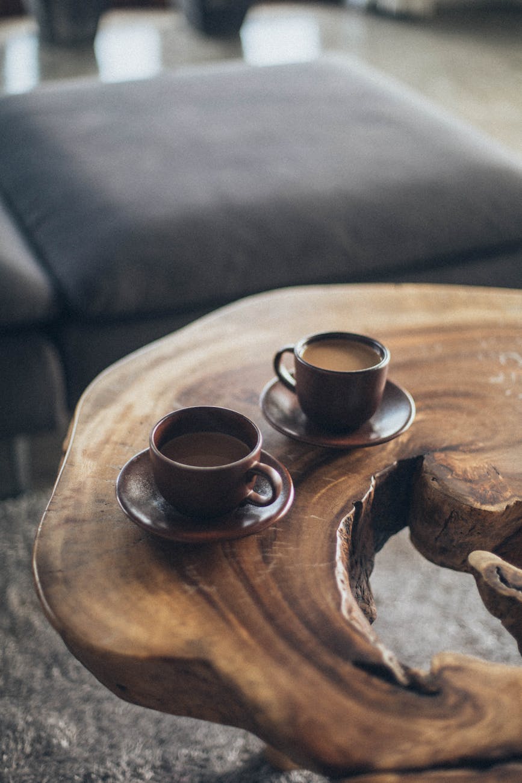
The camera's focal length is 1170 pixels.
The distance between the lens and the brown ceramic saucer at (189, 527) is 94 centimetres.
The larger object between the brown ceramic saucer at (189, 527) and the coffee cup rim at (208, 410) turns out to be the brown ceramic saucer.
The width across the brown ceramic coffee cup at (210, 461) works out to 9 centimetres.
